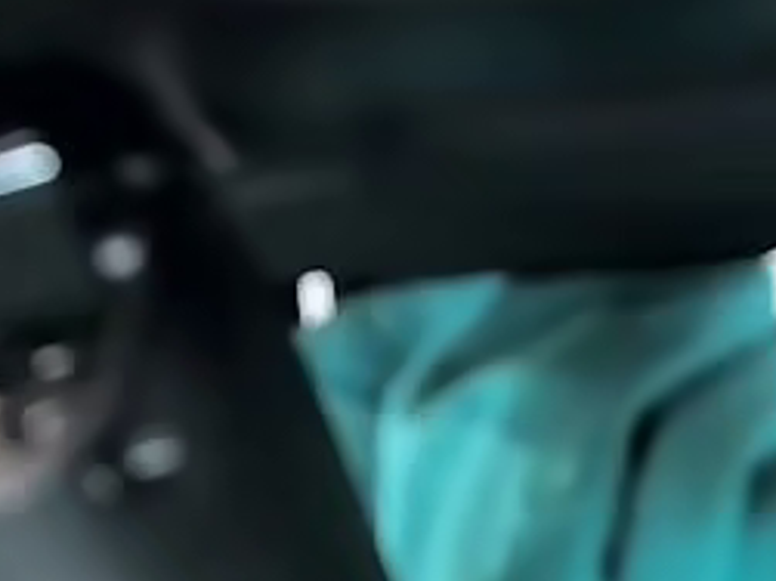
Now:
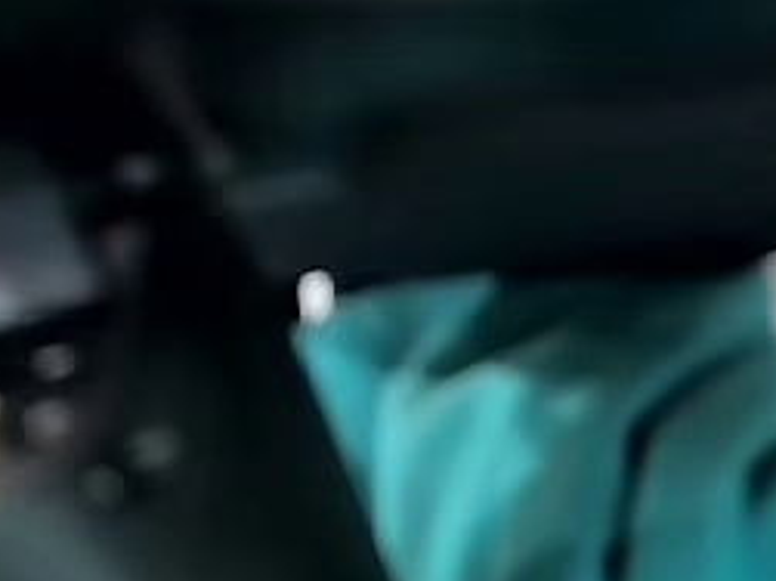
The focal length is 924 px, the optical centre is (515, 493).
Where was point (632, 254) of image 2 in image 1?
on the gripper
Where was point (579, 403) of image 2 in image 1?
moved
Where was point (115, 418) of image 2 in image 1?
on the gripper
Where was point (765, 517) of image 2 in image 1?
moved
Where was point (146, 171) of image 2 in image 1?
on the gripper
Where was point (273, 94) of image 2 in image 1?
on the gripper
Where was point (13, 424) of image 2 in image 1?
on the gripper
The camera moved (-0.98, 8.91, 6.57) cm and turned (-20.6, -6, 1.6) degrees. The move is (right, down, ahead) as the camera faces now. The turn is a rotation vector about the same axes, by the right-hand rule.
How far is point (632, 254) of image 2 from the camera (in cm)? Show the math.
In image 1: it moves with the camera, so can't triangulate
Depth ~ 10.1 cm
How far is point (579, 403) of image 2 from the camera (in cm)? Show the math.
In image 1: it moved, so can't triangulate
Depth ~ 9.9 cm
